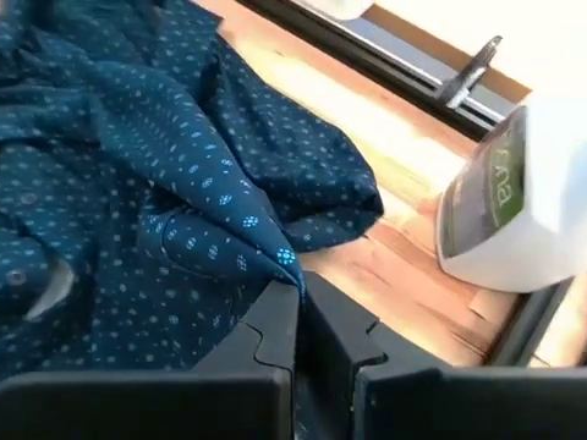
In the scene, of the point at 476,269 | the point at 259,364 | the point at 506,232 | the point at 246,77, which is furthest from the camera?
the point at 246,77

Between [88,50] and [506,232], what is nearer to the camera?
[506,232]

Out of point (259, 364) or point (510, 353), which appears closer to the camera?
point (259, 364)

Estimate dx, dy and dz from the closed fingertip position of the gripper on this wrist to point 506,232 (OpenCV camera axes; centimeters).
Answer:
(12.1, -1.1, 13.0)

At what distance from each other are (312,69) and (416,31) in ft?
0.43

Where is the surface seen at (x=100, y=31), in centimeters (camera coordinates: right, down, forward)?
(-18.7, -18.3, 36.9)

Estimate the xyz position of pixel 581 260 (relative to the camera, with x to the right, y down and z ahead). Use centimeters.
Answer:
(16.6, 2.4, 24.2)

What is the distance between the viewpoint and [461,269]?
305mm

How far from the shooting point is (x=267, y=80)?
394 mm

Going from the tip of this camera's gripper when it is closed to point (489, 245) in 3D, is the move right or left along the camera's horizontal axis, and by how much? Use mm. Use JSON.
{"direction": "right", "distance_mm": 120}

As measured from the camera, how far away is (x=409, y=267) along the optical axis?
0.33 meters

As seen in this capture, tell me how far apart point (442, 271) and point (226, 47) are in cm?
28.1

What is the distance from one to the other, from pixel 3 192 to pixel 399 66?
0.37 metres

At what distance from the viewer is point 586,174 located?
0.665 feet

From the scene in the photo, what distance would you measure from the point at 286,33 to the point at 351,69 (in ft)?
0.26

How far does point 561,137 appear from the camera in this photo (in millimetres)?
211

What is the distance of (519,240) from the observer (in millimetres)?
243

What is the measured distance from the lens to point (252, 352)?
0.206 feet

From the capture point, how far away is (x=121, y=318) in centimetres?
26.7

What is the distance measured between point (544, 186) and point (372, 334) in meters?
0.18

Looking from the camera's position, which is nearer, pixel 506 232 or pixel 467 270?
pixel 506 232

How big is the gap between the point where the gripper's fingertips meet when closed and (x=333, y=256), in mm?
219

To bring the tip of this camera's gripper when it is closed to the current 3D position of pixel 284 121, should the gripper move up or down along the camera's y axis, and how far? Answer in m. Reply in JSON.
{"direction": "up", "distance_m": 0.104}

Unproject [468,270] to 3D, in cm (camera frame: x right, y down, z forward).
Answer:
(12.8, 3.7, 30.1)

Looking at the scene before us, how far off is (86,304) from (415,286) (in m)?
0.25

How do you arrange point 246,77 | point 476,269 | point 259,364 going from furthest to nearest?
point 246,77
point 476,269
point 259,364

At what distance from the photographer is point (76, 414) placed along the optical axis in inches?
1.30
